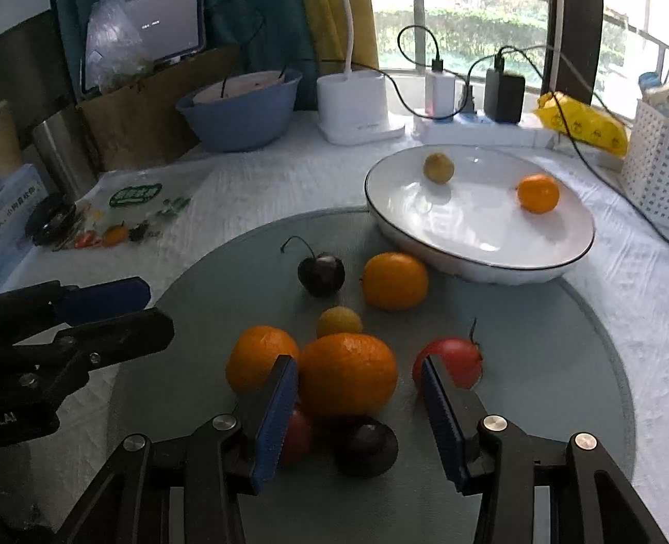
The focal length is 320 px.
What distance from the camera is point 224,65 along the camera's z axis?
16.39 inches

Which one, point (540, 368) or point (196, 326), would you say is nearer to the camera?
point (540, 368)

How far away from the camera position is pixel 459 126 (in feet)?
1.057

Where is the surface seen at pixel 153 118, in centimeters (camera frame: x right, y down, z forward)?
(-23.8, -19.8, 33.0)

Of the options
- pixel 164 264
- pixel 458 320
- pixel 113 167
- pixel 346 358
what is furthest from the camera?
pixel 113 167

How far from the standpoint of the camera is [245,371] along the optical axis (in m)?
0.131

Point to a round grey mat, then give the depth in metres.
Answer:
(543, 354), 0.144 metres

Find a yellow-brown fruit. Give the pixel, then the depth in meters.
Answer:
(438, 166), 0.251 meters

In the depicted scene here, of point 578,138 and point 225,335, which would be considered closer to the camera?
point 225,335

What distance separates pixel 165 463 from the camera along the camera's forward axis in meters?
0.064

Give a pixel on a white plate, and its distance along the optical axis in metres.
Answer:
[466,229], 0.216 metres

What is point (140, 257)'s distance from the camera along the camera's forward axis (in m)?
0.250

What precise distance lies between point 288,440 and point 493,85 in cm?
40.5

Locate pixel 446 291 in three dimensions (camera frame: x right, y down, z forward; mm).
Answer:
(68, 12, 185)

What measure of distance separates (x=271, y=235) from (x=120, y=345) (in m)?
0.156

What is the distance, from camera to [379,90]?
0.354m

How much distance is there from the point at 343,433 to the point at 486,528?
0.262ft

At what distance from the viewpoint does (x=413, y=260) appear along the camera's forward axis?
0.166 m

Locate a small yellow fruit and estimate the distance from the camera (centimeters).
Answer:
[338,322], 15.4 centimeters

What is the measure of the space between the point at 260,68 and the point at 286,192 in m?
0.311

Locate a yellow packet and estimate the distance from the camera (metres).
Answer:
(582, 122), 0.273 metres

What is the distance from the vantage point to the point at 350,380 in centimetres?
11.7

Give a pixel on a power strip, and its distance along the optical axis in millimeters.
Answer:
[476,122], 324 millimeters
